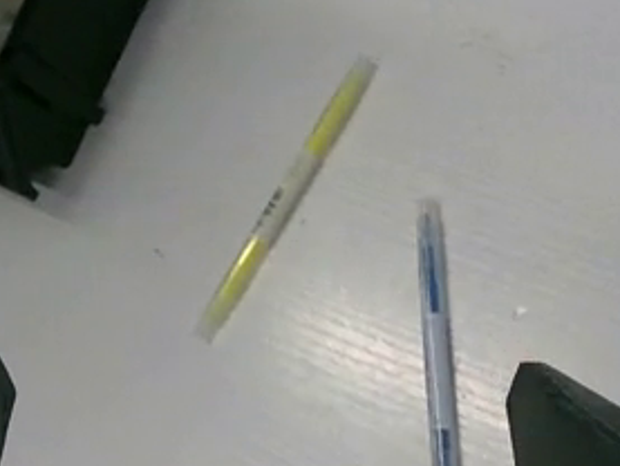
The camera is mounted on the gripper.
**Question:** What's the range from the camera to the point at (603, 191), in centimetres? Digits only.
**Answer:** 36.1

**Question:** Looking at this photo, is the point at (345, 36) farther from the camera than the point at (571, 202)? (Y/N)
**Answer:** Y

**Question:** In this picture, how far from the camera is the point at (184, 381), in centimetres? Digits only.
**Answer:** 40.6

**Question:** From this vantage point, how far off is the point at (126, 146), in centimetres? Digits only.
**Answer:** 46.2

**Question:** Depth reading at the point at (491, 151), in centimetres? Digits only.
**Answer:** 38.5

